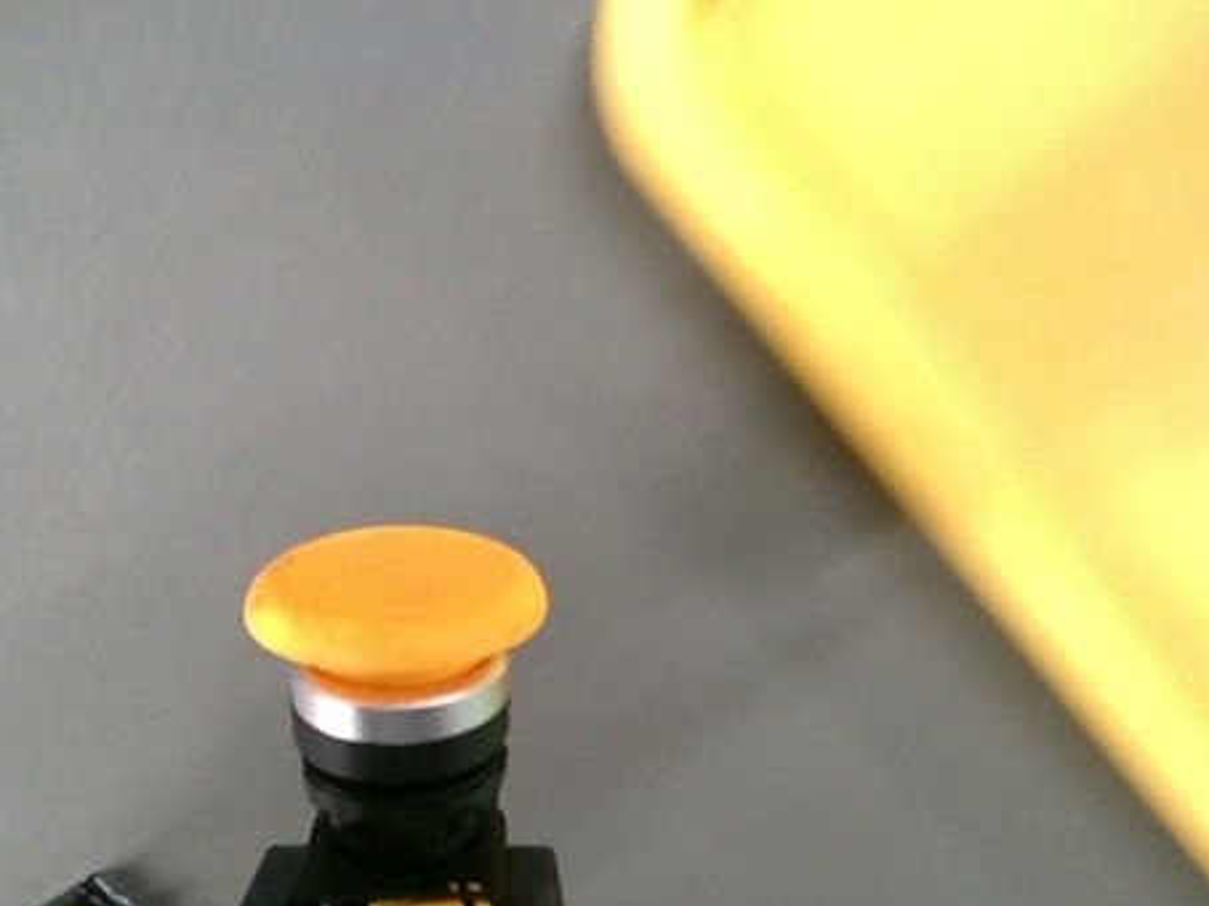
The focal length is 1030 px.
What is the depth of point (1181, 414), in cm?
24.1
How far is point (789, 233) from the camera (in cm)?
20.0
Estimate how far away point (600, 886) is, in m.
0.312
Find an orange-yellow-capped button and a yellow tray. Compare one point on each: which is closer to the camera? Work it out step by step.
Orange-yellow-capped button: at (398, 614), depth ≈ 12.7 cm
Yellow tray: at (975, 155), depth ≈ 22.1 cm
Comparison: 12.7 < 22.1
Closer: orange-yellow-capped button
